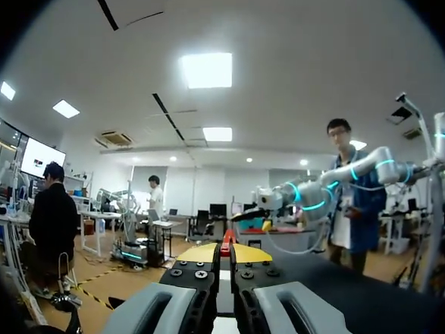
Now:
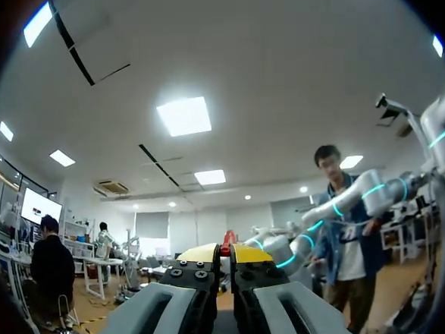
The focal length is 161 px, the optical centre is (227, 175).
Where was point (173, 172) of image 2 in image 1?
[182, 125]
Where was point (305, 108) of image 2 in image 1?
[324, 85]
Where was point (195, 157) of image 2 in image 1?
[208, 112]
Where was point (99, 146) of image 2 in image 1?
[109, 94]
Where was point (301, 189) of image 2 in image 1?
[301, 161]
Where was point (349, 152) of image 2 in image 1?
[356, 136]
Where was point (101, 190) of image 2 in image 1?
[102, 141]
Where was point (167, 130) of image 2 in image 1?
[185, 82]
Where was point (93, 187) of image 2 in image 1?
[95, 138]
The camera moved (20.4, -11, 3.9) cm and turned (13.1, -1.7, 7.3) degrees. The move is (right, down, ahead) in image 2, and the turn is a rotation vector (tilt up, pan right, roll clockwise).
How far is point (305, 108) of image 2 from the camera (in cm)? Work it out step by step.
Match in image 1: (324, 85)
Lens distortion: too large to triangulate
Depth ≈ 189.2 cm
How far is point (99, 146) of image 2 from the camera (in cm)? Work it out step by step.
Match in image 1: (109, 94)
Lens distortion: too large to triangulate
Depth ≈ 204.6 cm
